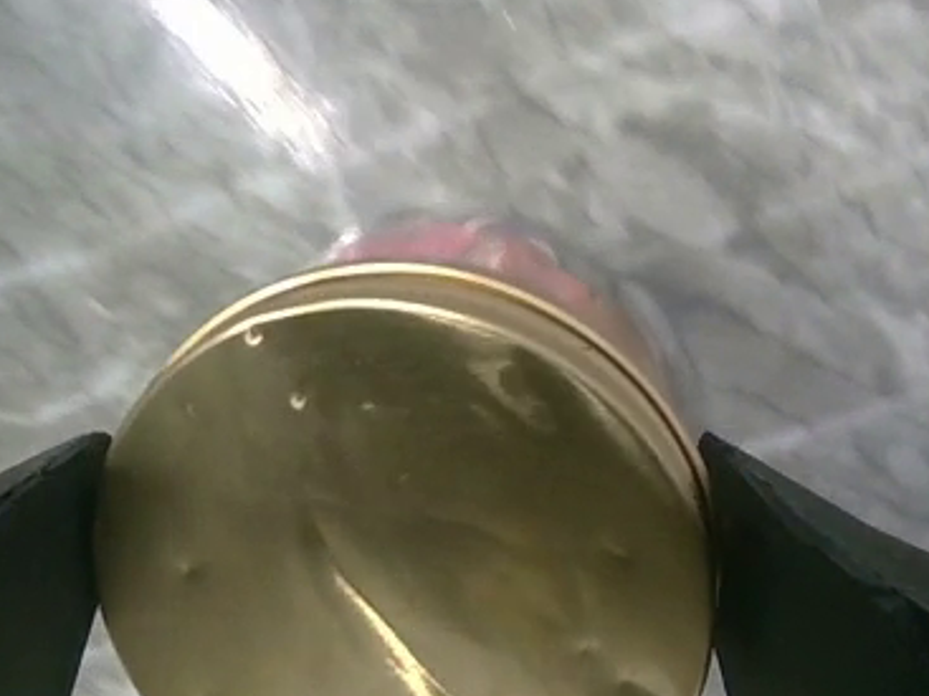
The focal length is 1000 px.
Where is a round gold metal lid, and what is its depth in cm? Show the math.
Position in the image: (401, 547)
Opposite edges: (97, 561), (707, 561)
Size in the image = 707 - 97 = 610 px
Actual size ≈ 7.8 cm
Depth = focal length * actual size / size in the image = 1000 * 7.8 / 610 = 12.8 cm
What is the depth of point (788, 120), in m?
0.166
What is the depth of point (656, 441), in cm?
11.8
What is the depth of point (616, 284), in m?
0.179
